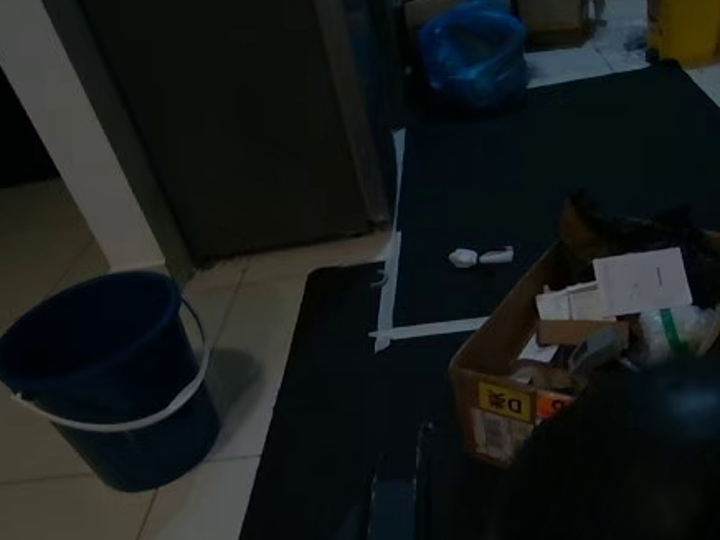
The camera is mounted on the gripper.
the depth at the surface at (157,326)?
~104.6 cm
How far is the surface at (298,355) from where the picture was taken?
~133.3 cm
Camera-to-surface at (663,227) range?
~105.7 cm
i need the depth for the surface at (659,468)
~7.3 cm
